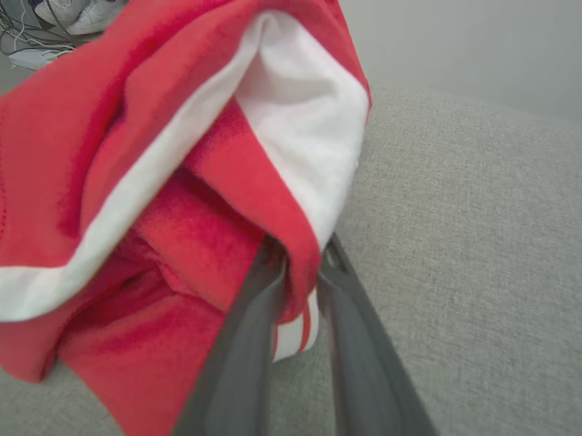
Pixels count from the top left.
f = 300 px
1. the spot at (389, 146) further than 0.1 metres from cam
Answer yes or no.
Yes.
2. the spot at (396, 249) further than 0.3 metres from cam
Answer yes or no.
No.
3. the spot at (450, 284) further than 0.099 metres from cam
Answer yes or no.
Yes.
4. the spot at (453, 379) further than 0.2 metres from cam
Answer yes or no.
No.
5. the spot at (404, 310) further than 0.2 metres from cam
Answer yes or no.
No.
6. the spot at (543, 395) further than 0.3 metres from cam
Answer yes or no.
No.
